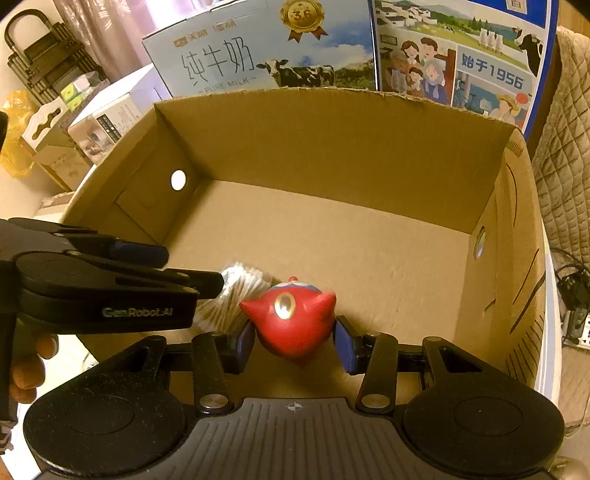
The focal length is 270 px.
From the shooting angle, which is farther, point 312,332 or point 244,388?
point 244,388

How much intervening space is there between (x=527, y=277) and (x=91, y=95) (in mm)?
1438

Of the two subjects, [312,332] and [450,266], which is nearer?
[312,332]

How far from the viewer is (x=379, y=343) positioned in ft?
0.294

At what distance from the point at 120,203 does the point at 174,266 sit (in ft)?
0.300

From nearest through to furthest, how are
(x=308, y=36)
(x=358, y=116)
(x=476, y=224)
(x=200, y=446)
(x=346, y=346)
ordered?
(x=200, y=446), (x=346, y=346), (x=358, y=116), (x=476, y=224), (x=308, y=36)

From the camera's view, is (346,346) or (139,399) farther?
(346,346)

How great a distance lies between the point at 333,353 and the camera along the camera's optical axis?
206 millimetres

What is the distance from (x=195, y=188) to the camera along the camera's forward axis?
0.337 m

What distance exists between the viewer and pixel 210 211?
0.312 metres

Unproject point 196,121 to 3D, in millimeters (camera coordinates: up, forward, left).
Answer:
(134, 240, 99)

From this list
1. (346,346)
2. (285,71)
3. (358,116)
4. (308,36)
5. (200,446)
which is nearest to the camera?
(200,446)

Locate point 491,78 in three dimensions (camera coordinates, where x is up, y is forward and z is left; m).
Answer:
(0.193, 0.195, -0.214)

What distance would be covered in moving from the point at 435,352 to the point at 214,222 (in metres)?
0.272

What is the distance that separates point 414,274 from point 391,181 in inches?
3.24

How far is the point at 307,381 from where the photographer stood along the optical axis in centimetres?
20.0

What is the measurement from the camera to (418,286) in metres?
0.217

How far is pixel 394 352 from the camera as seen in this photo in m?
0.082

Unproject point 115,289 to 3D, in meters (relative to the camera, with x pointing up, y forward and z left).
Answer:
(-0.013, 0.089, 0.068)

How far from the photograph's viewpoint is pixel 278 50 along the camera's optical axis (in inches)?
9.88

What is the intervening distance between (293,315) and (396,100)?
0.149m

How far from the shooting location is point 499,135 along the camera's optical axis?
13.2 cm

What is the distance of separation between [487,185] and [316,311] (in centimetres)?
16.6
